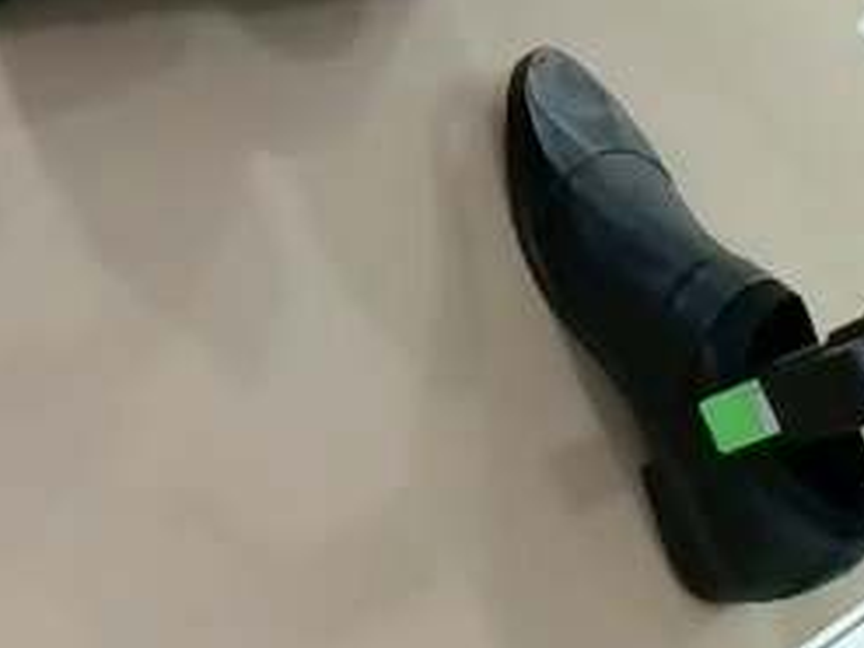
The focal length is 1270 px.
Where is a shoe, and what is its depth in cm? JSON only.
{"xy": [680, 316], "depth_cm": 52.1}
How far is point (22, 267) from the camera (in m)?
0.43
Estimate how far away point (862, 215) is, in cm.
73.1
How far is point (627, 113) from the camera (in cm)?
59.6
